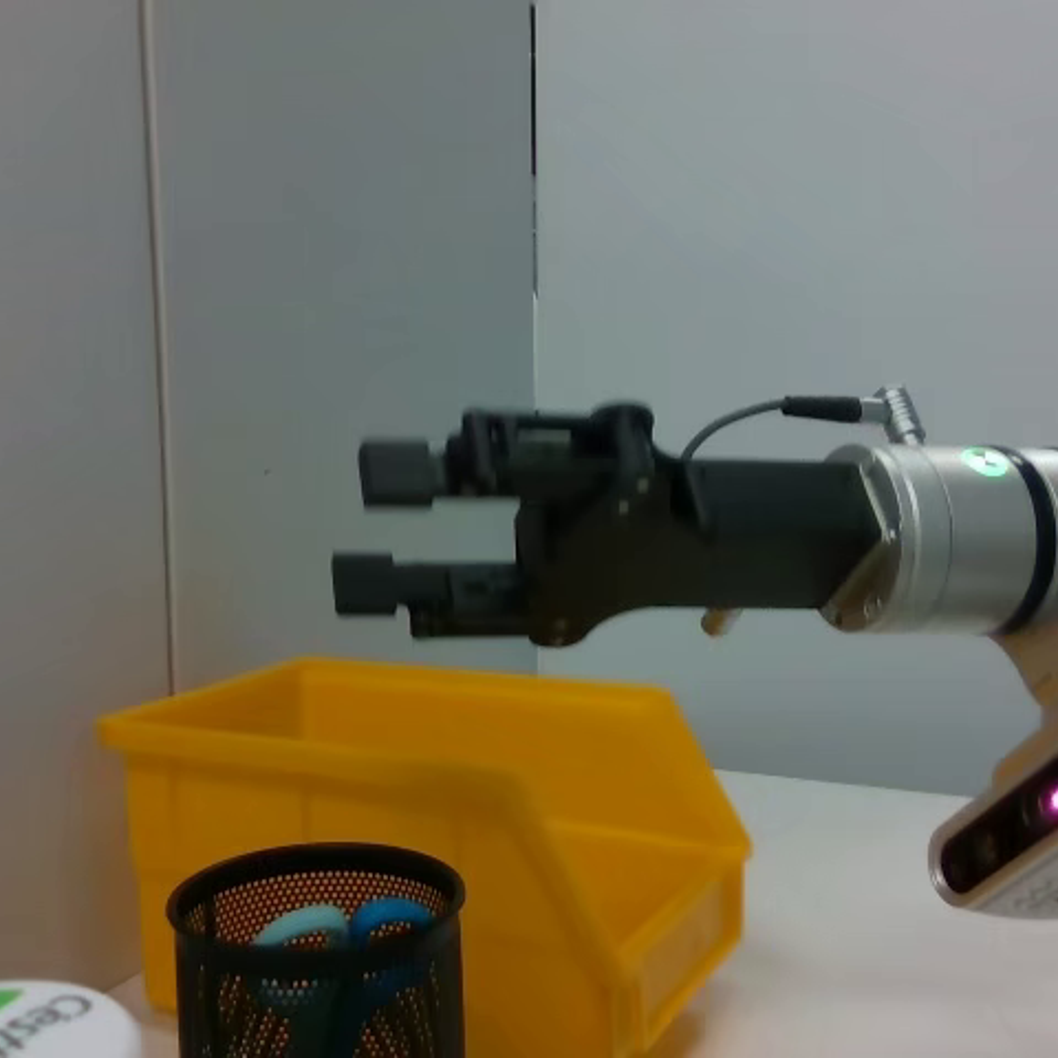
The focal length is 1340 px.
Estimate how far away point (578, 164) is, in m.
0.90
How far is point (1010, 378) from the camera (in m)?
0.84
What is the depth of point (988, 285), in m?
0.84
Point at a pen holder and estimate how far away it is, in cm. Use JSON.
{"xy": [314, 948], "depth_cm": 33.5}
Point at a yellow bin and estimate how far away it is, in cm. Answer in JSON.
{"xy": [587, 825], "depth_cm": 55.7}
